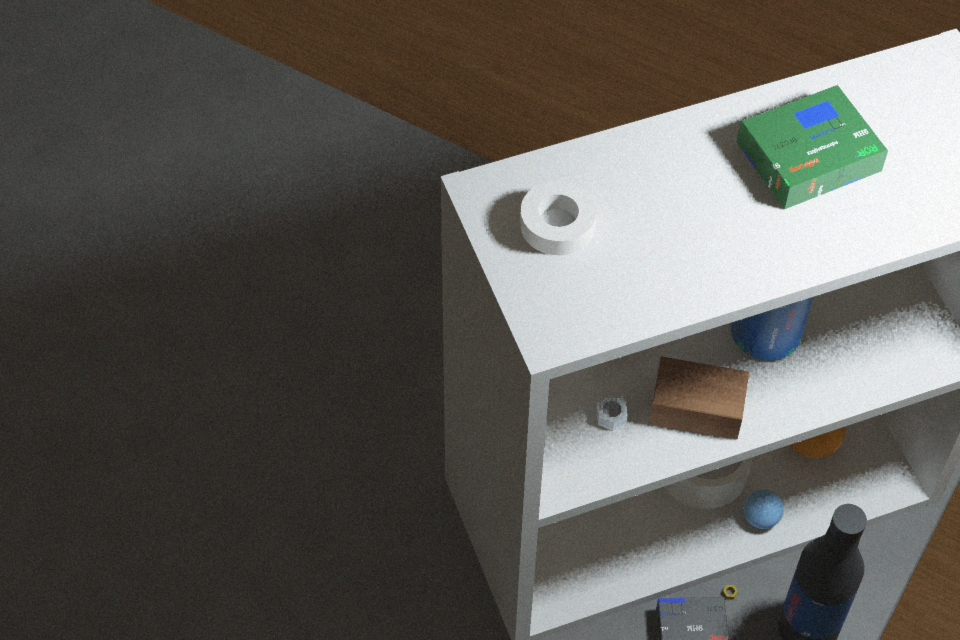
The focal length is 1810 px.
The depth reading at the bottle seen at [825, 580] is 1.7 m.
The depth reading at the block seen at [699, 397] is 1.6 m.
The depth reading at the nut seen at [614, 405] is 1.6 m.
